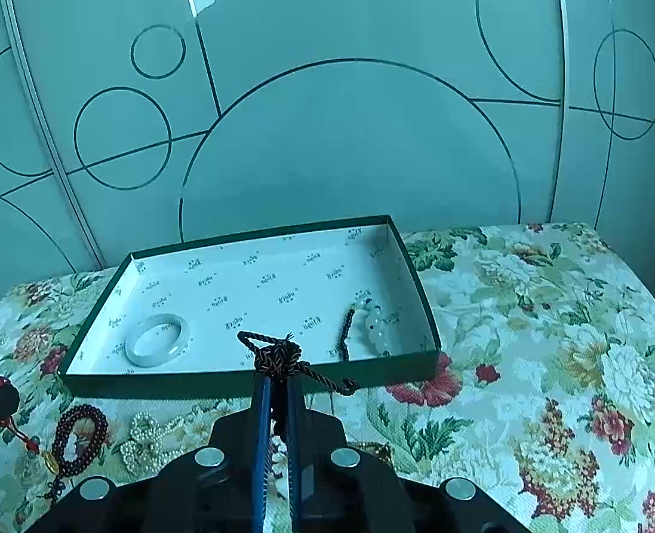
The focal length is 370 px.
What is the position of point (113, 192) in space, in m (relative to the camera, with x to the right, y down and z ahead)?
(-0.298, -0.111, 0.451)

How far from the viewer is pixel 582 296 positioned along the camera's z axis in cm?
32.5

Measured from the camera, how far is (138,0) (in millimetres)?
309

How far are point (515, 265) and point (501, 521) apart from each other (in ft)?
1.244

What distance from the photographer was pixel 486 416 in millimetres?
237

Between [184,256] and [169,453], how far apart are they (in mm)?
261

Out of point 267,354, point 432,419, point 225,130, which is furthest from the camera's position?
point 225,130

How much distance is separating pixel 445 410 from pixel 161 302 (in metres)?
0.317

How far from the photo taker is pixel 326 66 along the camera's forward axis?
0.381 metres

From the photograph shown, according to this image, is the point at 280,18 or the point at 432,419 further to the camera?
the point at 280,18

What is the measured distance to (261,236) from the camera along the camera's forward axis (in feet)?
1.397

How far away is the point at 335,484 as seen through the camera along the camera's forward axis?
0.066 m

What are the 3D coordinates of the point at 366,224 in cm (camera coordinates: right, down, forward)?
(4.6, -4.9, 42.4)

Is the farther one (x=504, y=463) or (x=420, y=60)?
(x=420, y=60)

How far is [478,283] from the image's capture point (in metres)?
0.362

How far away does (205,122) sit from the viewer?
1.349 ft

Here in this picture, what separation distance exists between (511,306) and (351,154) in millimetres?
257

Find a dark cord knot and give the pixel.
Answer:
[279, 358]
